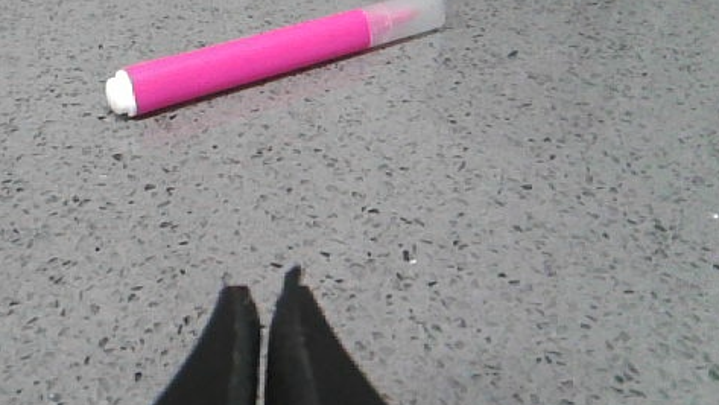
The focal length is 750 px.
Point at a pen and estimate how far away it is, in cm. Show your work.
Position in the image: (154, 84)
Opposite edges: (269, 31), (281, 73)
Apparent size = √((281 - 269)² + (73 - 31)²) = 44 px
Physical size ≈ 1.5 cm
Depth = focal length × physical size / apparent size = 750 × 1.5 / 44 = 25.6 cm
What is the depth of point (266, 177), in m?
0.215
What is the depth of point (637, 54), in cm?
27.2
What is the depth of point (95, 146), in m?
0.228
